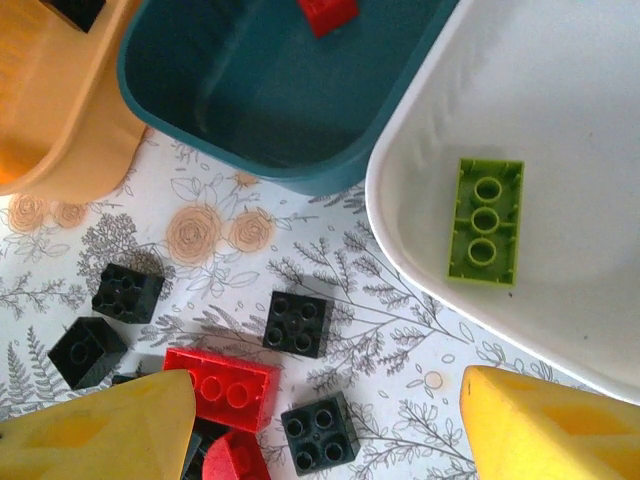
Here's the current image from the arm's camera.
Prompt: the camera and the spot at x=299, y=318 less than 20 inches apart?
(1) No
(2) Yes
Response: 2

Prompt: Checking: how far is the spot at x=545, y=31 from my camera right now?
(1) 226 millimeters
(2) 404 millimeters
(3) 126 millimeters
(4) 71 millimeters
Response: 1

